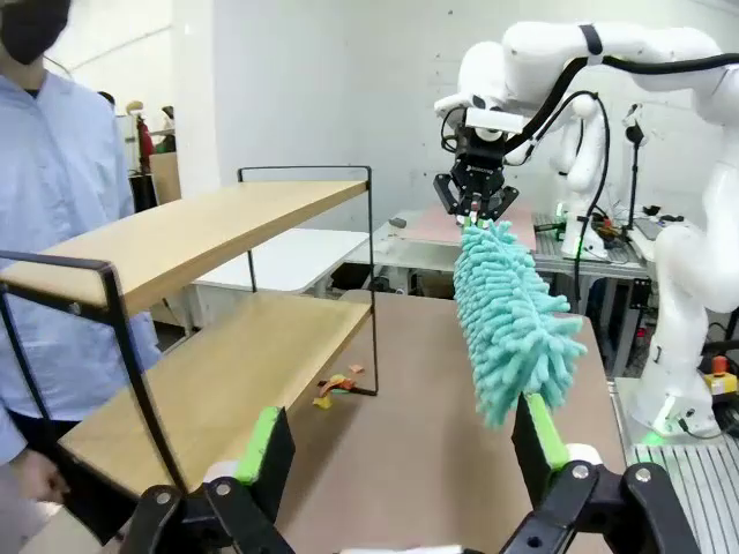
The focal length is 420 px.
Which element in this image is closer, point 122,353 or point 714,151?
point 122,353

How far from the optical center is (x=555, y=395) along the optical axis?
255mm

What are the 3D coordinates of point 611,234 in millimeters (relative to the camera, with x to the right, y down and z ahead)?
(1256, -254, 1917)

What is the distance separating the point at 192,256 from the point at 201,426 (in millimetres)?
193

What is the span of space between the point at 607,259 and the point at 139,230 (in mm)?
1832

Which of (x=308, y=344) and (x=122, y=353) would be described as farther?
(x=308, y=344)

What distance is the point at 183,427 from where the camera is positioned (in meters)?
0.357

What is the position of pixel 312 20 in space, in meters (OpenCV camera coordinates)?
(-0.390, -1.791, 2.437)

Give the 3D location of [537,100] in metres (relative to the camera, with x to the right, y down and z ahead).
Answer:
(0.263, -0.286, 0.577)

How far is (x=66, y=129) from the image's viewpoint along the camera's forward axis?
1.720 feet

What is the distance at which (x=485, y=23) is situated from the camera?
2799 millimetres

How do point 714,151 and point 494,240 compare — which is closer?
point 494,240

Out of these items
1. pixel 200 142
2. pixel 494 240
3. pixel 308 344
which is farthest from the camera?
pixel 200 142

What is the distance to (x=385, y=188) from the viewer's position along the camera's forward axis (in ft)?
11.696

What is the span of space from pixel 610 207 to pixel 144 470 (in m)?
2.756

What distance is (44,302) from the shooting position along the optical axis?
0.215m

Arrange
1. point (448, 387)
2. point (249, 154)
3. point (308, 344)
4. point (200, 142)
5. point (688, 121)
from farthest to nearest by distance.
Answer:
point (688, 121) → point (249, 154) → point (200, 142) → point (448, 387) → point (308, 344)

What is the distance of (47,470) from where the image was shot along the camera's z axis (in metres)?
0.509

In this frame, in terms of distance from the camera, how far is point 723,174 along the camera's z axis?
514 mm

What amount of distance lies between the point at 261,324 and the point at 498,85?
1.677 ft

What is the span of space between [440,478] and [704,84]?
2.417 ft

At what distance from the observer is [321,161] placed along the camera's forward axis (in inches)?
113.85

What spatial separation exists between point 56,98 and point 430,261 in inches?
66.10
